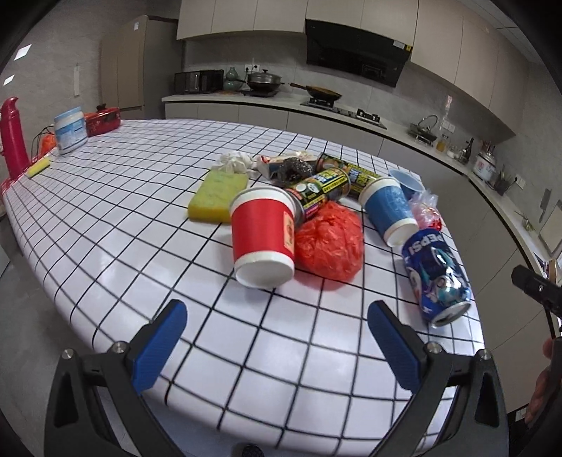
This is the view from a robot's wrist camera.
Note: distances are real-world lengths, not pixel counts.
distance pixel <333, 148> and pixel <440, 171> 4.9 feet.
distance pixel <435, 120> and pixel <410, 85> 1.3 feet.
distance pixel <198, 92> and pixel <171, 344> 7.6 feet.
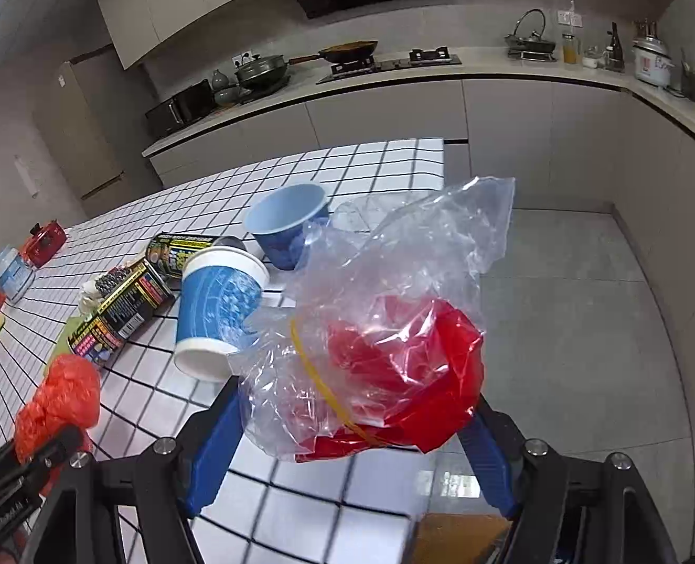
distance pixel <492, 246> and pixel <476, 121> 5.0 feet.
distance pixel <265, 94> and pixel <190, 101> 1.9 feet.
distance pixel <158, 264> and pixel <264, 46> 6.9 feet.
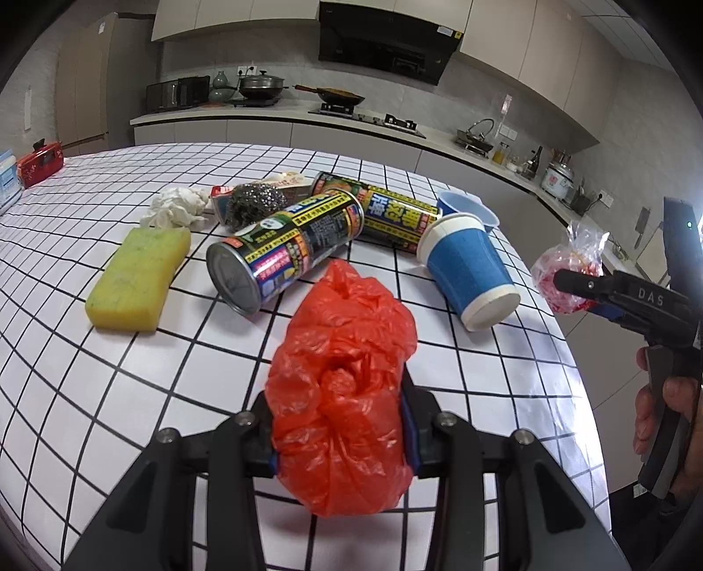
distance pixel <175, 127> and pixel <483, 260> 6.6 feet.
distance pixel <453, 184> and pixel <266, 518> 5.8 feet.
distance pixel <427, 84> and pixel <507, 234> 4.1 feet.
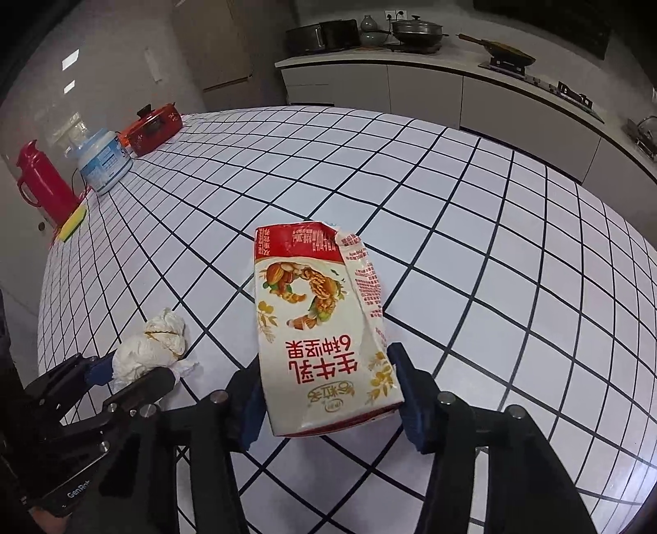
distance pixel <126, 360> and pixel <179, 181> 0.9 feet.
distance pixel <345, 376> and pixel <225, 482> 0.2 feet.
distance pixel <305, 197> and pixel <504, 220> 0.6 feet.
